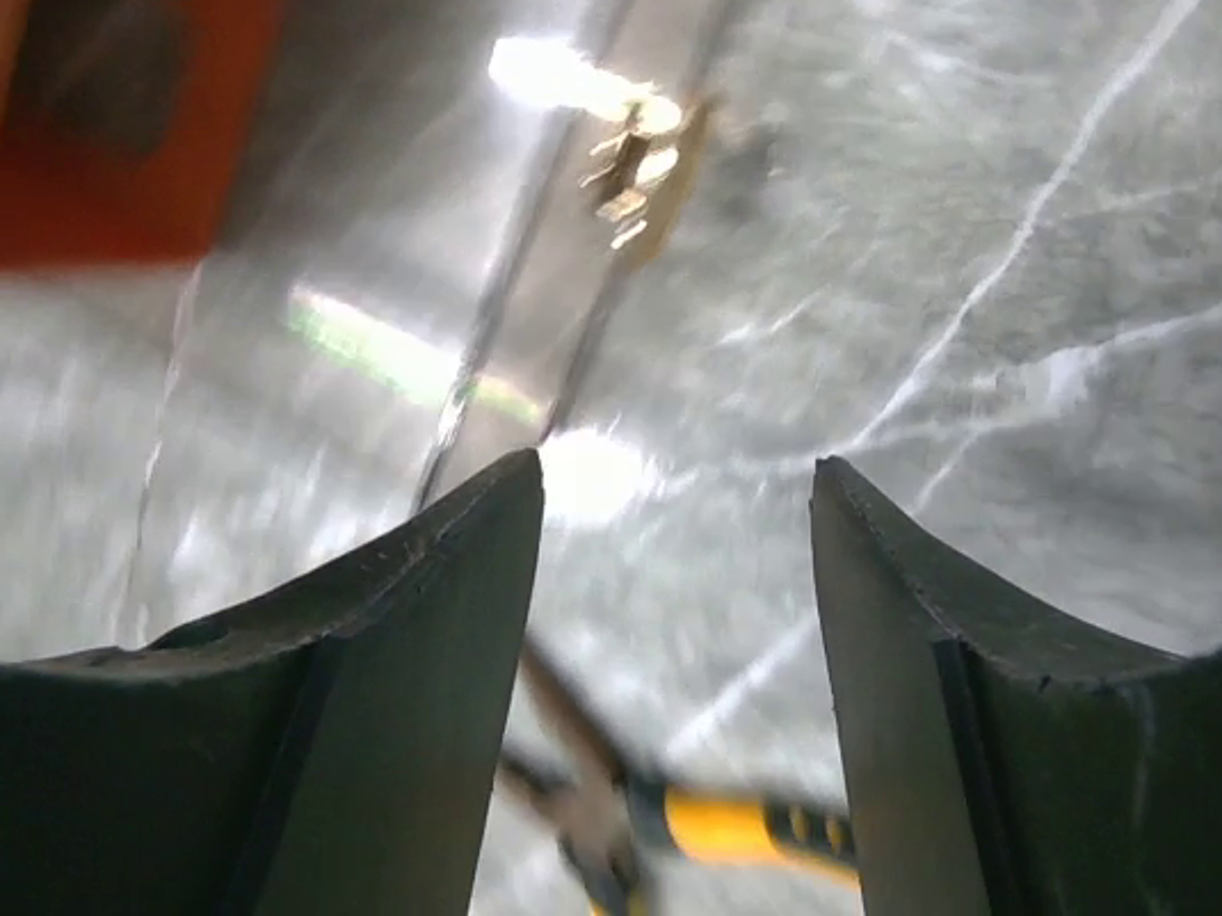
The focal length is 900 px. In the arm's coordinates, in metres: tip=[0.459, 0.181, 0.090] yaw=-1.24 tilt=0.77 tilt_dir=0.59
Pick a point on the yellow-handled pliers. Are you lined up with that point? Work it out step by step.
Yellow-handled pliers: pixel (611, 814)
Where the gripper would land if it went straight down: (761, 396)
Error right in the picture ≈ -0.037 m
Error up in the picture ≈ -0.114 m
Picture right, in the arm's axes = (cos(yaw), sin(yaw)) = (cos(-1.24), sin(-1.24)) = (0.325, -0.946)
Picture up, in the arm's axes = (-sin(yaw), cos(yaw)) = (0.946, 0.325)
Move = error right · picture right + error up · picture up = -0.037 · (0.325, -0.946) + (-0.114) · (0.946, 0.325) = (-0.120, -0.002) m
Goal = tip + move = (0.459, 0.181) + (-0.120, -0.002) = (0.339, 0.179) m
Length of the move = √((-0.120)² + (-0.002)²) = 0.120 m
Lined up (within 0.02 m)? 0.120 ≥ 0.02, so no
